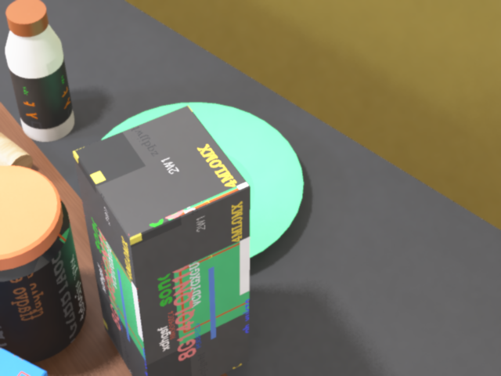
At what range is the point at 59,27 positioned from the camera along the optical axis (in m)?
0.954

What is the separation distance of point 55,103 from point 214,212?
29.7cm

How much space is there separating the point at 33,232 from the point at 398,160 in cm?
59.8

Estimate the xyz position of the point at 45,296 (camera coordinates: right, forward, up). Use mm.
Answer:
(-133, 671, -70)

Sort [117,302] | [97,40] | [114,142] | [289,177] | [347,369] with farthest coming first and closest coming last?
[97,40] → [289,177] → [347,369] → [117,302] → [114,142]

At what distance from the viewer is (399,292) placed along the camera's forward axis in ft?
2.514

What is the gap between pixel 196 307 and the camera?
0.641 metres

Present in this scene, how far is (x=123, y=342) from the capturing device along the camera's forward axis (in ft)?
2.291

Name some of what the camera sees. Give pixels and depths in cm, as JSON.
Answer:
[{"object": "box", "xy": [169, 246], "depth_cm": 58.1}]

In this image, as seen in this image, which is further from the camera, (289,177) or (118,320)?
(289,177)

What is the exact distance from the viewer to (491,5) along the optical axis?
0.933 meters

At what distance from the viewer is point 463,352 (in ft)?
2.407

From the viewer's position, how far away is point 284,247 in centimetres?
79.3

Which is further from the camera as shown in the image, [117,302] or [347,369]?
[347,369]

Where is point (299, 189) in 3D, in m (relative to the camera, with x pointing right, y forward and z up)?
(0.038, 0.807, -0.001)

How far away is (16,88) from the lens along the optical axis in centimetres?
82.2

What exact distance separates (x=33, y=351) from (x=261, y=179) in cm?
22.9

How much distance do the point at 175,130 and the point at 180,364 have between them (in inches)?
6.48
